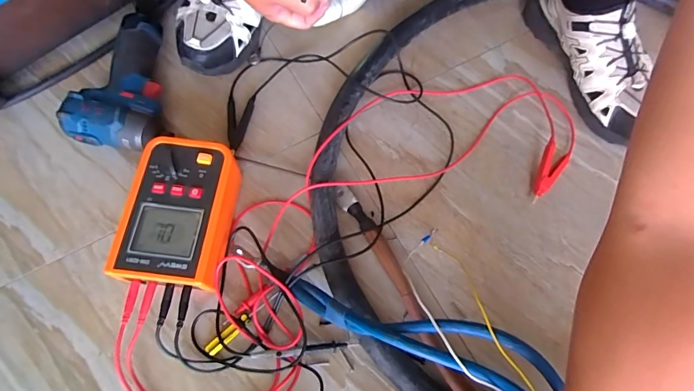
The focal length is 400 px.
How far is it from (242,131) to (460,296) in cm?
34.0

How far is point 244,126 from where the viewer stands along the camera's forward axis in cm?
52.1

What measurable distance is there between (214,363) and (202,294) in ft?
0.25

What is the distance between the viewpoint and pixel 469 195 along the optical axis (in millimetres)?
508

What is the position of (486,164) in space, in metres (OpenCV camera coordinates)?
(0.185, -0.041, 0.526)

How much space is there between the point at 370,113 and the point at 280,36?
0.603 feet

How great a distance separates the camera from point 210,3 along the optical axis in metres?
0.52

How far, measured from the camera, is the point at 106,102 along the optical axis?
471mm

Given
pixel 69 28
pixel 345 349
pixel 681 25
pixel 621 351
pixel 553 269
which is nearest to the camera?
pixel 681 25

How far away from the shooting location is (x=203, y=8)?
52.3 centimetres

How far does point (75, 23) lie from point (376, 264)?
51.9cm

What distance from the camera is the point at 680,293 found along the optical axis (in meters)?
0.19

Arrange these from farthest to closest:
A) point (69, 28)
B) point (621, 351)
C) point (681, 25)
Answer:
1. point (69, 28)
2. point (621, 351)
3. point (681, 25)

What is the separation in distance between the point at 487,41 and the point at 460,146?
19.7cm

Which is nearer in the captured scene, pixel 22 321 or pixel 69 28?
pixel 22 321

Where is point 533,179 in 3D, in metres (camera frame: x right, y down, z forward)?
(0.242, -0.021, 0.515)

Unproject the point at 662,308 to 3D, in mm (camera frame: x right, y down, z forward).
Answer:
(160, 57, 201)

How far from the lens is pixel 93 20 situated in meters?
0.55

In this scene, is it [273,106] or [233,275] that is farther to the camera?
[273,106]

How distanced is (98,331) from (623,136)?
2.247 ft

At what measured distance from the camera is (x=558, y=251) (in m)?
0.48

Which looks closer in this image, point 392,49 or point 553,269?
point 553,269

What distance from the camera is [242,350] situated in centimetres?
42.4
